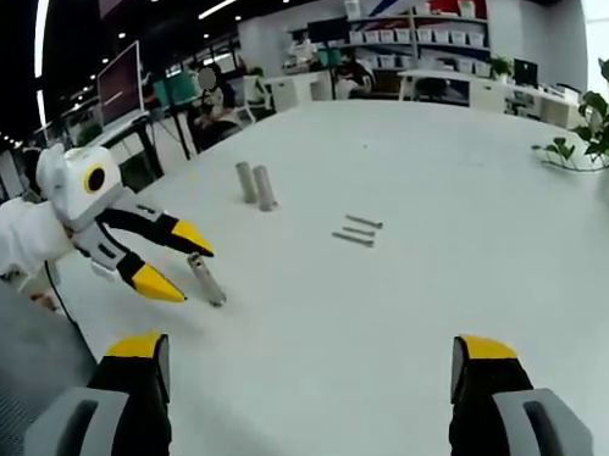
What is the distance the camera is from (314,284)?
25.6cm

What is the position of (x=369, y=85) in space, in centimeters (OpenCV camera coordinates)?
(118.7, -256.5, 411.5)

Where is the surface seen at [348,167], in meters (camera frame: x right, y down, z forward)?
(0.081, -0.111, 0.466)

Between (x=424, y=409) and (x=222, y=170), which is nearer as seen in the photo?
(x=424, y=409)

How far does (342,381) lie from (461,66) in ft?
17.34

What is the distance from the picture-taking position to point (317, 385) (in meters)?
0.17

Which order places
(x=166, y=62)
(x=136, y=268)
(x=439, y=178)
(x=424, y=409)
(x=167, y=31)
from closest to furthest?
1. (x=424, y=409)
2. (x=136, y=268)
3. (x=439, y=178)
4. (x=167, y=31)
5. (x=166, y=62)

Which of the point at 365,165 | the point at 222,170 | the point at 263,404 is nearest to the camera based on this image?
the point at 263,404

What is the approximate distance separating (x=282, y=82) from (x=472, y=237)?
3.53m

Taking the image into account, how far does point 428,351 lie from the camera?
175mm

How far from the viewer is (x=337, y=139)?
60.4 cm

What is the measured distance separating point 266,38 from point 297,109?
5392 millimetres

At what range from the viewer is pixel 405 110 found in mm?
800

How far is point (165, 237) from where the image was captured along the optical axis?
0.23 meters

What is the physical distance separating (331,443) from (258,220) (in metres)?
0.30

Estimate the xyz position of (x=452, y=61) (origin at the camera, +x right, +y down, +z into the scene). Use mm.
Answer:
(2729, -3028, 3472)

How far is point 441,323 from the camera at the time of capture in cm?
19.2

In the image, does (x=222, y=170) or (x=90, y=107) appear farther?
(x=90, y=107)

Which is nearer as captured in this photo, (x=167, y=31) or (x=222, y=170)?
(x=222, y=170)

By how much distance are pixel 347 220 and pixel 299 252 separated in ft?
0.27

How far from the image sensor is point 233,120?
239.1 cm

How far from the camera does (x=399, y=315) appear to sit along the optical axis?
8.24 inches

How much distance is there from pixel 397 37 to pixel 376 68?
0.84m
